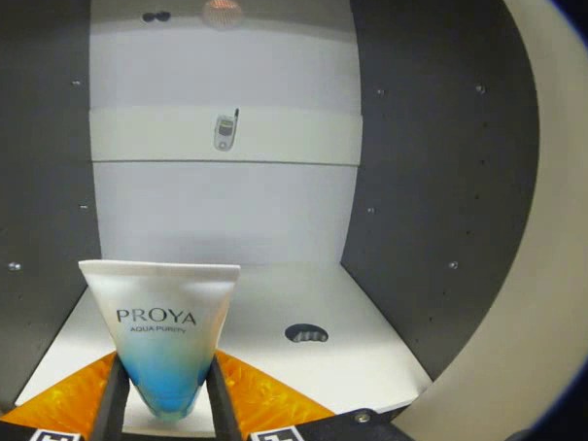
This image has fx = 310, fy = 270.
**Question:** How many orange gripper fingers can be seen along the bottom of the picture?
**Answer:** Two

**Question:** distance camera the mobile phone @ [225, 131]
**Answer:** 33.5 centimeters

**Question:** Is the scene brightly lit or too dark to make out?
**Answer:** The scene is brightly lit and easy to make out.

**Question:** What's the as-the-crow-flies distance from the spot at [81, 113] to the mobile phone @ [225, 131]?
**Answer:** 16.4 centimeters

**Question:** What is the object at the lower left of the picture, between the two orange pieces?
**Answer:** A PROYA squeeze tube

